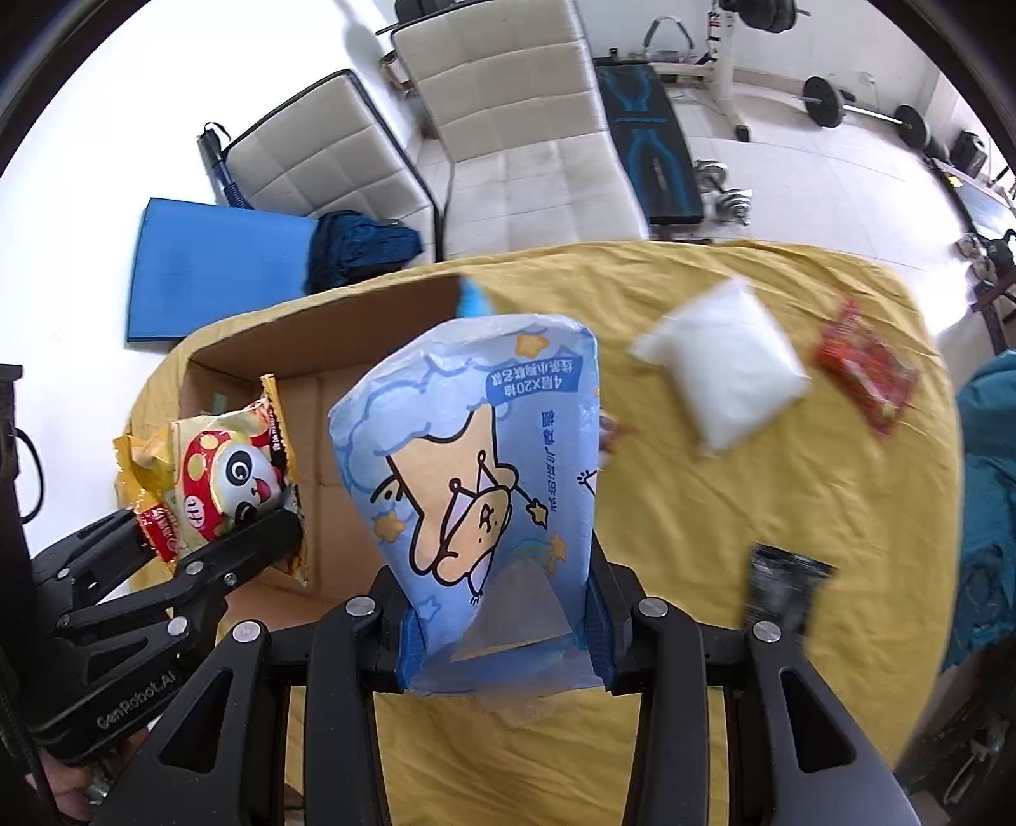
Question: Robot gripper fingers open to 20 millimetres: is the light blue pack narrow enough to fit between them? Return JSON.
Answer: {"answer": false}

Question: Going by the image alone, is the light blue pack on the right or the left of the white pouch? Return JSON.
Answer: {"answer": "left"}

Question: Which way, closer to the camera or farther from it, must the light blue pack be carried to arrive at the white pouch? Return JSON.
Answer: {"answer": "farther"}

